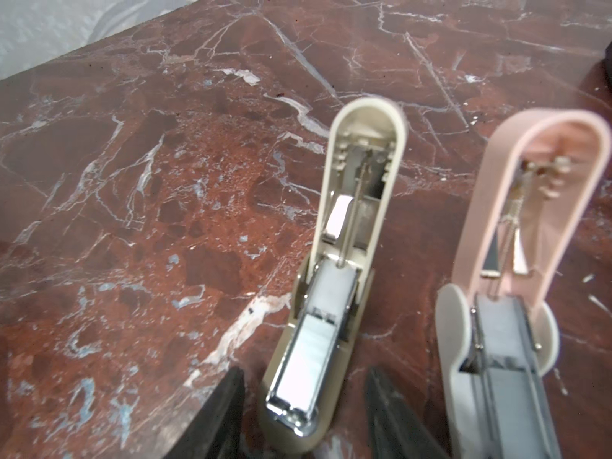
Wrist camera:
Looking at this photo, what's the depth of the beige stapler seen at column 340, row 278 (cm)? No need to be exact. Answer in JSON. -> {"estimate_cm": 10}
how far the beige stapler seen at column 340, row 278 from the spot at column 287, row 293
I need it in cm. No need to be exact. Answer in JSON. -> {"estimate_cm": 3}
Depth of the pink stapler seen at column 515, row 278 from the viewer (cm)? No need to be exact. Answer in JSON. -> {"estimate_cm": 9}
What depth does the camera see the spot at column 286, row 360 at (cm)? No need to be exact. Answer in JSON. -> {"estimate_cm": 9}
dist the spot at column 191, row 96 to the pink stapler seen at column 515, row 278 (cm)? No need to be exact. Answer in JSON. -> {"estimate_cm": 25}
Where along the depth axis is the spot at column 107, row 240, counting from the camera (cm)? No need to be exact. Answer in JSON. -> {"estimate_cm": 15}
